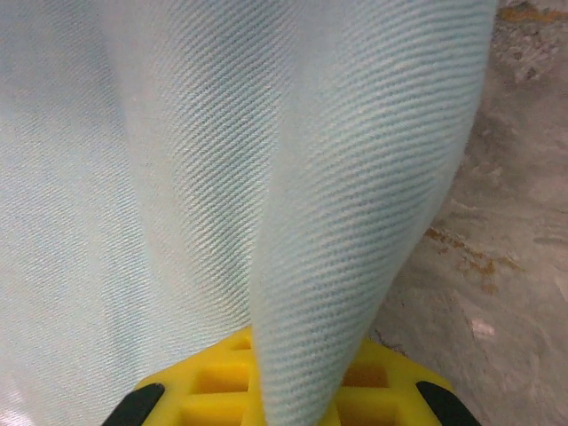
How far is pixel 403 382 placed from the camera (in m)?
0.063

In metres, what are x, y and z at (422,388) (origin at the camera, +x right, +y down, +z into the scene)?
(0.024, 0.031, 0.061)

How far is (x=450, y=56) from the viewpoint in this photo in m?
0.070

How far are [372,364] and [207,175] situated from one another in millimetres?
75

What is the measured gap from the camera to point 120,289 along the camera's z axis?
155 mm

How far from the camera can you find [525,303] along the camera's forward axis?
11.6 cm

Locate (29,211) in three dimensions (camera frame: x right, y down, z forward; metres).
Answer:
(-0.121, -0.001, 0.162)

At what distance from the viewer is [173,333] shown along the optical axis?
14.3 cm

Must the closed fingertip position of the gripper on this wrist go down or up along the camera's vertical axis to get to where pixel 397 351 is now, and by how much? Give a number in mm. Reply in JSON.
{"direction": "down", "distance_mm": 21}

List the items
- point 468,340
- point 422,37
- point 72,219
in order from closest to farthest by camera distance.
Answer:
point 422,37
point 468,340
point 72,219

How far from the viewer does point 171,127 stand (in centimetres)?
11.6

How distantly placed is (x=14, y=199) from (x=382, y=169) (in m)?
0.171

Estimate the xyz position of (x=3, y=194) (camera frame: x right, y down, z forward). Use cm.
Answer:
(-13.1, -0.9, 16.0)

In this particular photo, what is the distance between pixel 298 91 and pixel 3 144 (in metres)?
0.144

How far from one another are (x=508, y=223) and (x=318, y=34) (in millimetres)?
86

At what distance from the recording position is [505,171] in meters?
0.111

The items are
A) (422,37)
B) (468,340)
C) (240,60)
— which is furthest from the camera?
(468,340)

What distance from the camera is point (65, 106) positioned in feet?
0.481

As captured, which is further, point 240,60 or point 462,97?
point 240,60

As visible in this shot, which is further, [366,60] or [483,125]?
[483,125]

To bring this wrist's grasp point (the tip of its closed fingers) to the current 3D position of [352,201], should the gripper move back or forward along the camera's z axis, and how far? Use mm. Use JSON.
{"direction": "back", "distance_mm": 18}

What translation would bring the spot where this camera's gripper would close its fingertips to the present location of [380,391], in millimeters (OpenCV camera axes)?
(16, -4, -33)

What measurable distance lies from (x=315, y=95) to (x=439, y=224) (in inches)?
2.73

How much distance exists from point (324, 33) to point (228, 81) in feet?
0.111

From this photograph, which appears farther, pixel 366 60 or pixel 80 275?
pixel 80 275

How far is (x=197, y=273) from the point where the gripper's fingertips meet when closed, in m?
0.048

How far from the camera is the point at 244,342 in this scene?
0.266 ft
